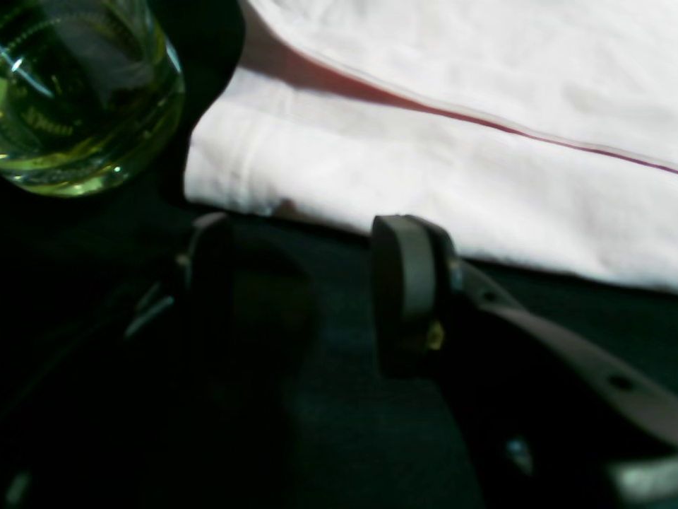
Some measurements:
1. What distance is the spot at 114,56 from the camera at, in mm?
143 mm
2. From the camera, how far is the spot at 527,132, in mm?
157 mm
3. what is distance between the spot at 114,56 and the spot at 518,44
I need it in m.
0.170 m
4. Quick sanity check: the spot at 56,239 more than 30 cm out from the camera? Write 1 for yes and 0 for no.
0
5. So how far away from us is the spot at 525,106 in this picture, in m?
0.161 m
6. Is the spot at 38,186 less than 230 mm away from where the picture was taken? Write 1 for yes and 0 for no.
1
